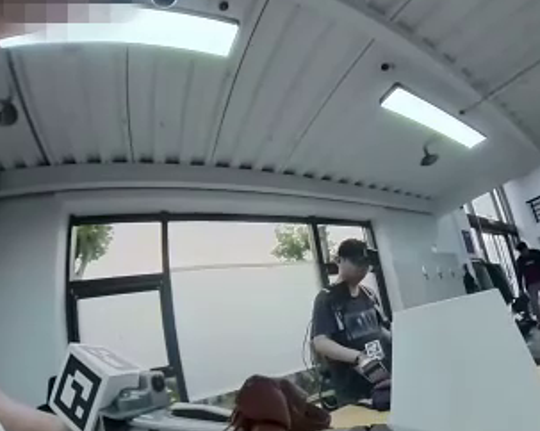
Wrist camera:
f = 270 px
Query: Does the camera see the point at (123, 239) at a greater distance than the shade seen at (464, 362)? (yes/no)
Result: yes
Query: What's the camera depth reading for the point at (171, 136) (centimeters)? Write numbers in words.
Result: two hundred fifty-four centimetres
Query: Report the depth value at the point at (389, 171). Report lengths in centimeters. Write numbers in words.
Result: three hundred twenty-seven centimetres
